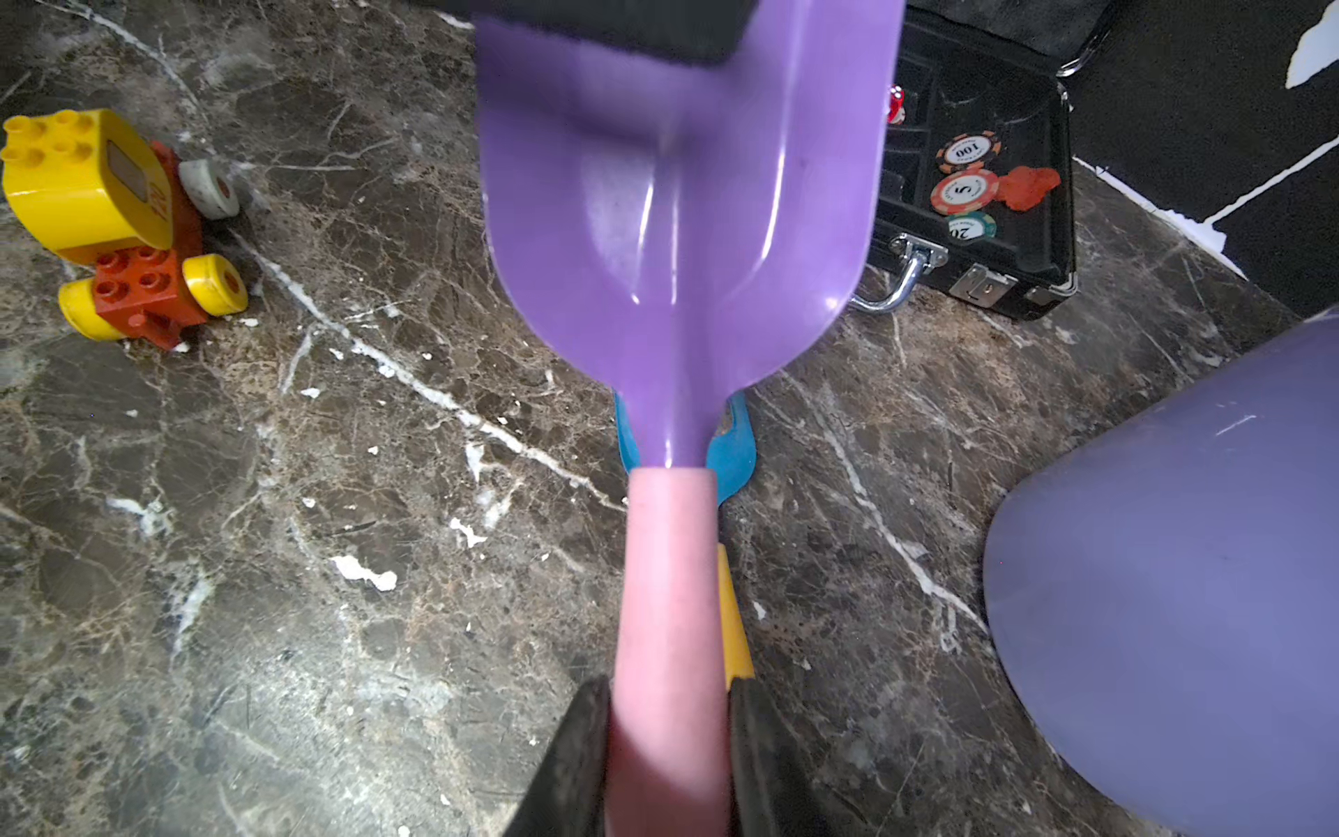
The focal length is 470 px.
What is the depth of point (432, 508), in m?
0.223
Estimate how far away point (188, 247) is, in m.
0.236
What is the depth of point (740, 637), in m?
0.198
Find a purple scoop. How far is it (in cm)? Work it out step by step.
Location: (681, 190)
Edge pixels: (489, 236), (870, 231)
Apparent span = sqrt((870 - 489)^2 + (236 - 231)^2) = 381 px
Real span ≈ 6.9 cm
Distance from the camera = focal length * real span / apparent span = 470 * 6.9 / 381 = 8.5 cm
